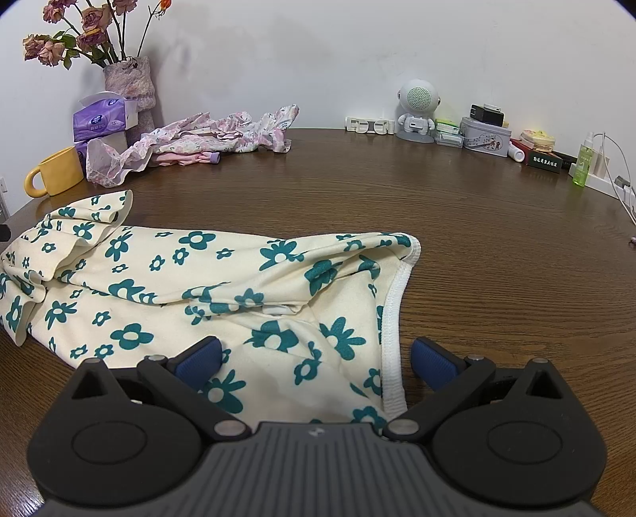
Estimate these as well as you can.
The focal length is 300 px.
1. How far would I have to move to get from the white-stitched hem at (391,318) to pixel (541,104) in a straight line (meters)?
Approximately 0.712m.
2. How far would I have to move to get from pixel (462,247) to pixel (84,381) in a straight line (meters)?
Approximately 0.269m.
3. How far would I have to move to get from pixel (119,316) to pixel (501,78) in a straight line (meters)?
Approximately 0.774m.
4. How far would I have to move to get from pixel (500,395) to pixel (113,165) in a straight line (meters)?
Approximately 0.526m.
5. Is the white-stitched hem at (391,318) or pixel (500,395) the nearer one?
Looks like pixel (500,395).
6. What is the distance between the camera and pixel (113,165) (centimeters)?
Close to 37.0cm.
